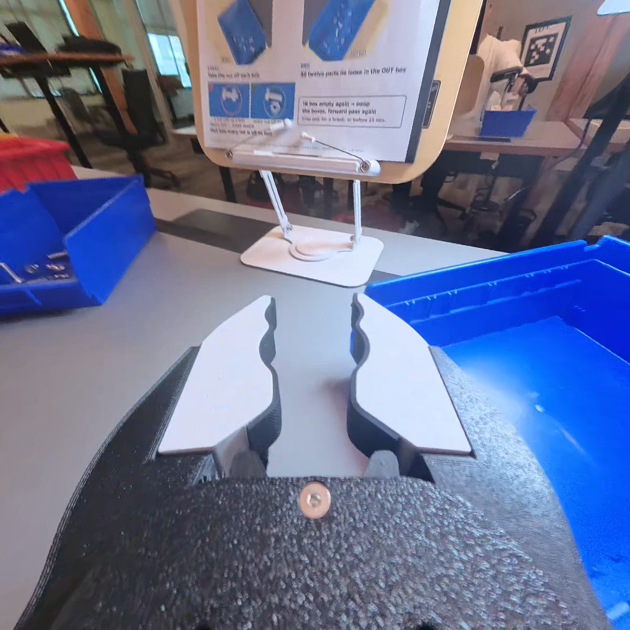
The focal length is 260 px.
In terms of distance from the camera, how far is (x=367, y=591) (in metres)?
0.040

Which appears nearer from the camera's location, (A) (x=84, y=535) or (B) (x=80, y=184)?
(A) (x=84, y=535)

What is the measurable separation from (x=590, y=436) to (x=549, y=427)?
0.030 metres

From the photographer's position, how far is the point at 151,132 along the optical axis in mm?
2926

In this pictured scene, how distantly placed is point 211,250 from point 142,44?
6.082 metres

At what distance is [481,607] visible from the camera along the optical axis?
38mm

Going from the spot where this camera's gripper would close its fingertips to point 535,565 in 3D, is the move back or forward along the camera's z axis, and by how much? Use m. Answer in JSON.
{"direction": "back", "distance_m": 0.099}

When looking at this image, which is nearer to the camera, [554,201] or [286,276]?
[286,276]

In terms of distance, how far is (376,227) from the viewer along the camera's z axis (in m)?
1.772

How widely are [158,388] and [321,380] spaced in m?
0.212

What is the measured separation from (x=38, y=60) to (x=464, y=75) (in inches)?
128.68

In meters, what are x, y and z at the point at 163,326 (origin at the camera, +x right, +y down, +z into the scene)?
(-0.197, 0.015, 0.345)

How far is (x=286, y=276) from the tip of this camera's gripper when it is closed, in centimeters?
28.9

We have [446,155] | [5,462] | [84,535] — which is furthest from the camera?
[446,155]

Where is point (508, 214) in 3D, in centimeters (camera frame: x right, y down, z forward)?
(119.9, -62.1, 163.9)

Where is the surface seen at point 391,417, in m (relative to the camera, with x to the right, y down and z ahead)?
(0.020, 0.027, 0.069)

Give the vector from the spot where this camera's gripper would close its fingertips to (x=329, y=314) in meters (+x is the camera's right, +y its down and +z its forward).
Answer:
(0.020, 0.008, 0.209)

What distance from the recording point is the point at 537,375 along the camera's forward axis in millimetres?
270

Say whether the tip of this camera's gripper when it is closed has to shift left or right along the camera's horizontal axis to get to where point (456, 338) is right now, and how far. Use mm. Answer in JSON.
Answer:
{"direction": "right", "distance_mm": 162}

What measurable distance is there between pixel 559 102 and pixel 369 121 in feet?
7.801

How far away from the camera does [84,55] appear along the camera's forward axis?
7.082 ft

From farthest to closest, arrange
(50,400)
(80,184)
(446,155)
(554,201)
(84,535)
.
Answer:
(446,155) > (554,201) > (80,184) > (50,400) > (84,535)

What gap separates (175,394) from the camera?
2.95 inches

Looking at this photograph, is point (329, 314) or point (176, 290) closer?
point (329, 314)

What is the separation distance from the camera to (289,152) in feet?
1.119

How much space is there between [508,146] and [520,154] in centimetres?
11.3

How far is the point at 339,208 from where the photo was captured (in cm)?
220.8
